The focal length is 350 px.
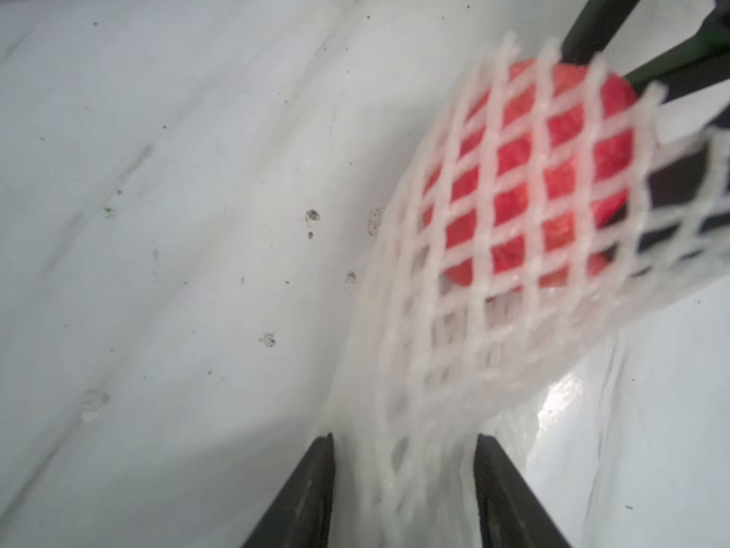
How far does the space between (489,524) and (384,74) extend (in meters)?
0.138

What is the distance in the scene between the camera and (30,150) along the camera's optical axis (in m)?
0.113

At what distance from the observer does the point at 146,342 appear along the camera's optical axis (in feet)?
0.348

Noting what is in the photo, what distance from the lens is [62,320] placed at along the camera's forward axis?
105mm

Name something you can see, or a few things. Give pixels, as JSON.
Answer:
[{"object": "apple", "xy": [559, 178]}, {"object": "foam net", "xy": [478, 307]}]

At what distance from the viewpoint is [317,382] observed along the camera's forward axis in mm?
108

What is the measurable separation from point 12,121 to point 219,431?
10.5 centimetres

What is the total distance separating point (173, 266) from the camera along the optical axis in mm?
111

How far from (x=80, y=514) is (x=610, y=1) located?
180mm

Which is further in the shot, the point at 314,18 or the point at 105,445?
the point at 314,18

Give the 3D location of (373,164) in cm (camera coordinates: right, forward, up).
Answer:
(0.4, 12.3, 3.6)

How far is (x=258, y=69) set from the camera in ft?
0.413

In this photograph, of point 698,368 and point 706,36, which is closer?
point 706,36

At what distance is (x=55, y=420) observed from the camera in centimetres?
10.1

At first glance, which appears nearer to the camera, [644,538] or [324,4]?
[644,538]

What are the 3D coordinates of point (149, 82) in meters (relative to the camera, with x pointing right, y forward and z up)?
(-0.069, 0.121, 0.059)

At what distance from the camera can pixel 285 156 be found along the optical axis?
0.120 m

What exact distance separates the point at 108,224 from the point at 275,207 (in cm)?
4.6
